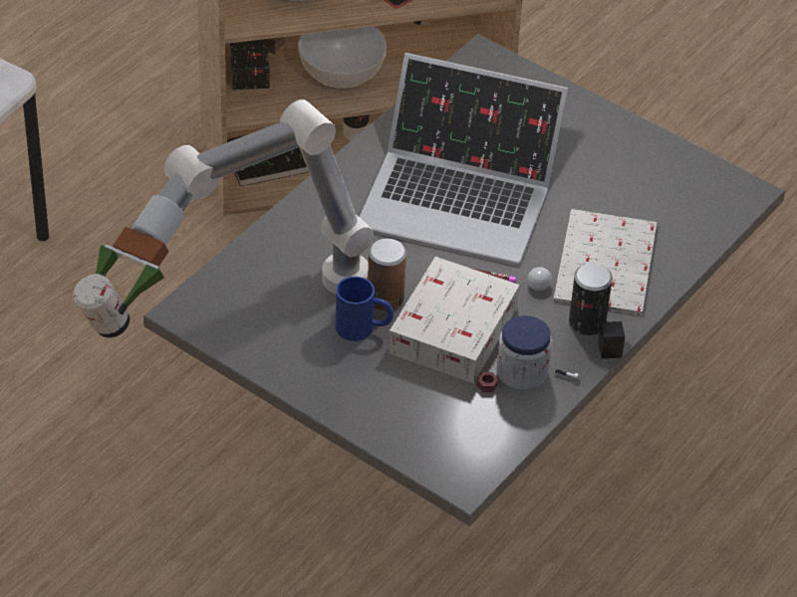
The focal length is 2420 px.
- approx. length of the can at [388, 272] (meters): 0.11
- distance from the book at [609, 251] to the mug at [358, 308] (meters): 0.51
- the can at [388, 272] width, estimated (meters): 0.06
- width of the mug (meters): 0.10
